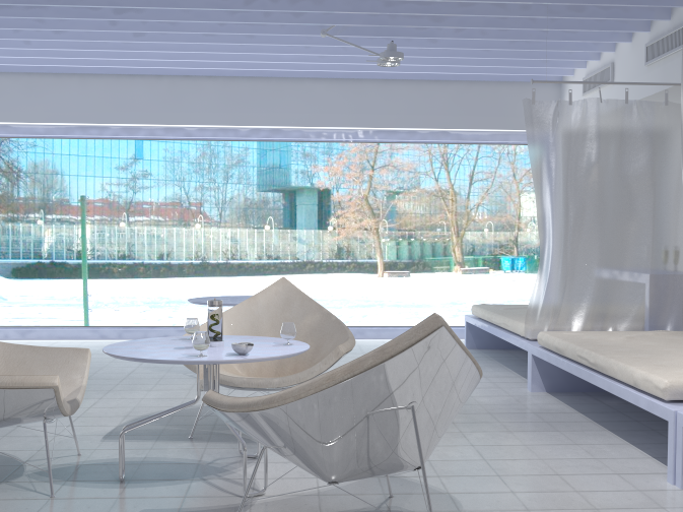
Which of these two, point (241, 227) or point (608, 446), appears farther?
point (241, 227)

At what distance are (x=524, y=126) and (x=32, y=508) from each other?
6386 millimetres

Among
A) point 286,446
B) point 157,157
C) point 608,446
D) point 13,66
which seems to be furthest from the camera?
point 157,157

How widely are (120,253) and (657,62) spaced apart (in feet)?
20.3

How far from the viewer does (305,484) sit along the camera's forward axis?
11.7ft

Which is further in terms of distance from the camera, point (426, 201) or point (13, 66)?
point (426, 201)

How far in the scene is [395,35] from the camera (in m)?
6.68

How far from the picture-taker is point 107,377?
6.24 m

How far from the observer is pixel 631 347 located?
15.6ft

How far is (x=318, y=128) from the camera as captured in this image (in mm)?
8546

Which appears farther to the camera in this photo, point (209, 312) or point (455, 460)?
point (455, 460)

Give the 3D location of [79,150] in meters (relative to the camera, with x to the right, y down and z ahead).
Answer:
(-2.90, -1.16, 10.07)

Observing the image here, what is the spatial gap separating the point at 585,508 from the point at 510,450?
892mm

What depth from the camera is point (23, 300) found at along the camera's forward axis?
33.1 feet

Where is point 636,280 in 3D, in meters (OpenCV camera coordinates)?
(1.90, 0.16, 5.76)

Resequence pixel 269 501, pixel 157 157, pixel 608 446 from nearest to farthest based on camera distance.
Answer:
pixel 269 501, pixel 608 446, pixel 157 157

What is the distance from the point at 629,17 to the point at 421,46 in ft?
5.37

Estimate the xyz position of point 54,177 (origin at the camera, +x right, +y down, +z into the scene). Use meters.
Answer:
(-3.18, -0.87, 10.07)

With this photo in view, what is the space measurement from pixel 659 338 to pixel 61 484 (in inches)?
132

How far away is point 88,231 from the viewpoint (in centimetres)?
1010

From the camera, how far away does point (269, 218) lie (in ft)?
33.5

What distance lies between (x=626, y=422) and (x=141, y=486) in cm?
263

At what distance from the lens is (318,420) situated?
2654mm
